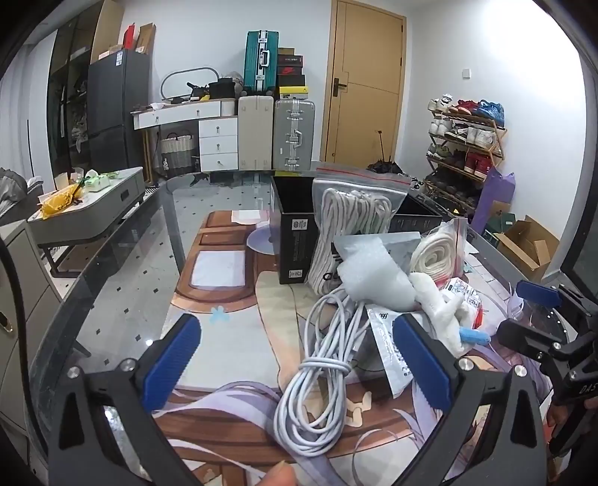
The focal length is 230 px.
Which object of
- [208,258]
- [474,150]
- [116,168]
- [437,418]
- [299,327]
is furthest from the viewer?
[116,168]

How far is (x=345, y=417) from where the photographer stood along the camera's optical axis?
0.113 metres

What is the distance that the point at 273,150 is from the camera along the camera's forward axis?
184.9 cm

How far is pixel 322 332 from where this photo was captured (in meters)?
0.177

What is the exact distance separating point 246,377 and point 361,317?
9.1cm

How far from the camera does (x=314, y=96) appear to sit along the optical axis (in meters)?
2.010

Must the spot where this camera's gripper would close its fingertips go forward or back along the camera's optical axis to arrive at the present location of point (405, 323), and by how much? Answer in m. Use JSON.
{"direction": "back", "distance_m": 0.034}

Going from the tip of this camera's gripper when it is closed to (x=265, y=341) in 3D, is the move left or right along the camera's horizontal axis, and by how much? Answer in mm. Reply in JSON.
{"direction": "left", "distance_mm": 25}

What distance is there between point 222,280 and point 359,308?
5.40 inches

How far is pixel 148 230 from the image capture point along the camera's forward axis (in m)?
0.332

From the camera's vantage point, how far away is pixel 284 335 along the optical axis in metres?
0.171

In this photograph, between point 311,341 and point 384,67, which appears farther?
point 384,67

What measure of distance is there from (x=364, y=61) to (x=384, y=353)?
9.092 feet

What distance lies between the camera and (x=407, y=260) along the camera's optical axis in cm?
17.0

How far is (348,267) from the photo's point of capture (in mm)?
144

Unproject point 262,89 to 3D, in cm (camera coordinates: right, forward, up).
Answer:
(-29.0, 157.6, 133.0)

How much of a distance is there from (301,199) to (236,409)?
0.251 metres

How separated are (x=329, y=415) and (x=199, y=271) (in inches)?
7.30

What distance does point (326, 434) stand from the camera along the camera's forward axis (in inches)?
3.96

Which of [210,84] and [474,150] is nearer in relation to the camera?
[474,150]

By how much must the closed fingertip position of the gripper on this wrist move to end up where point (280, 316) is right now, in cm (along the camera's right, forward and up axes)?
(-1.4, 5.7, -2.3)

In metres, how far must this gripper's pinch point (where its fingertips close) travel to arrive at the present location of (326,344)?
0.033

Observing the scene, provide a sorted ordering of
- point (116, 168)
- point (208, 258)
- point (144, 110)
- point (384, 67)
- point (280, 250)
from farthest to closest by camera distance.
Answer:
1. point (384, 67)
2. point (116, 168)
3. point (144, 110)
4. point (208, 258)
5. point (280, 250)

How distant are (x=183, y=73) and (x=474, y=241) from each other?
256.2 cm

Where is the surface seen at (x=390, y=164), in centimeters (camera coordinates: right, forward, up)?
(103.2, 227.8, 93.5)

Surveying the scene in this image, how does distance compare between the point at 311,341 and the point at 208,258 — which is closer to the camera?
the point at 311,341

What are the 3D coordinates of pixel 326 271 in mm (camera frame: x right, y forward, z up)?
(24, 187, -19)
